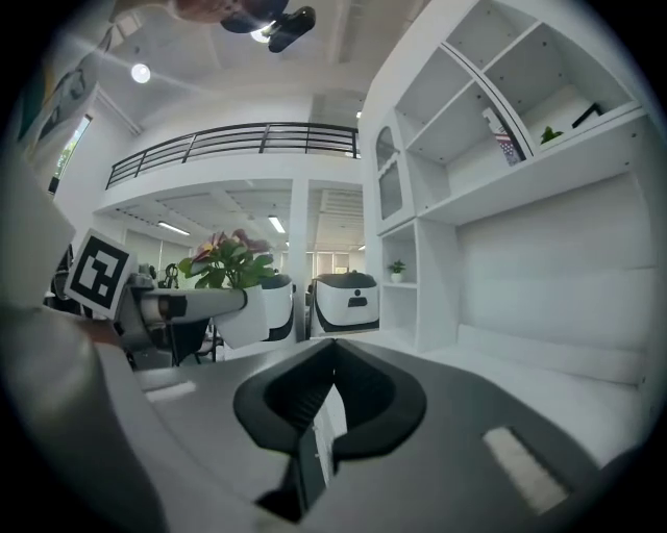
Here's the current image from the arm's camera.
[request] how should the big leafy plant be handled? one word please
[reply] gently
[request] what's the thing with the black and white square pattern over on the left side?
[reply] a square marker tag
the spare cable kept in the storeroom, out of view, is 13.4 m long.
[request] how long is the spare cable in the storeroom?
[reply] the spare cable is 13.4 m long.
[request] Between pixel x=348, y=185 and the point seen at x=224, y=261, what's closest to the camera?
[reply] the point seen at x=224, y=261
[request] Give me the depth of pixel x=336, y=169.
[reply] around 2.00 m
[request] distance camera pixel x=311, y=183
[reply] around 2.05 m
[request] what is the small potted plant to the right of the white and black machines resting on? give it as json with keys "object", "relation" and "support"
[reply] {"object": "small potted plant", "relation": "on", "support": "white shelf"}
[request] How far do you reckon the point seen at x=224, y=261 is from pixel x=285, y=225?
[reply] around 3.80 m
